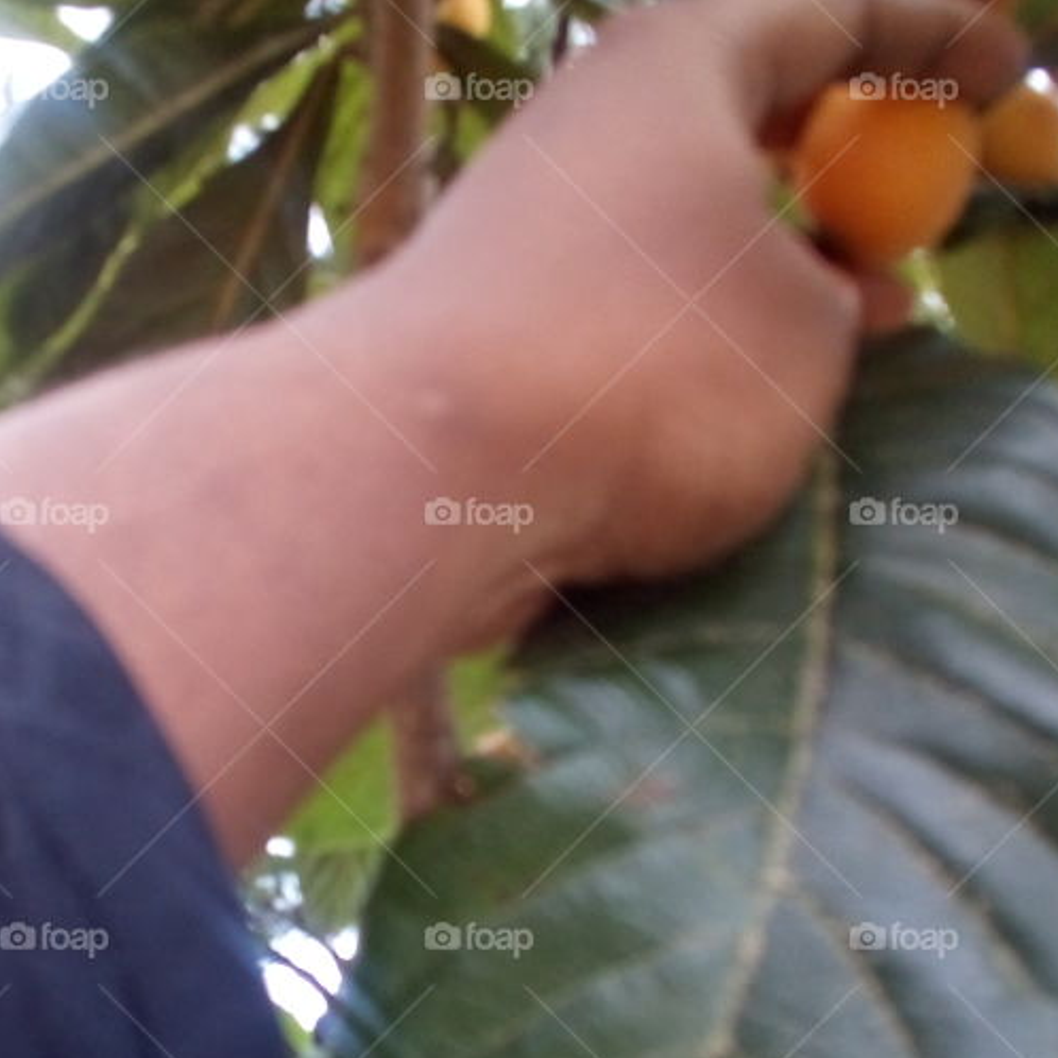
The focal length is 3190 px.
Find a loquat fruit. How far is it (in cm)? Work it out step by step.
Pixel: (884, 171)
Endpoints: (795, 185), (974, 151)
Size in the image = √((974 - 795)² + (185 - 151)²) = 182 px
Actual size ≈ 3.6 cm
Depth = focal length × actual size / size in the image = 3190 × 3.6 / 182 = 63.1 cm
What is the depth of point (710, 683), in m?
0.539
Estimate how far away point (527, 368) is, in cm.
55.3
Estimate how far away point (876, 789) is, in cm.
51.9
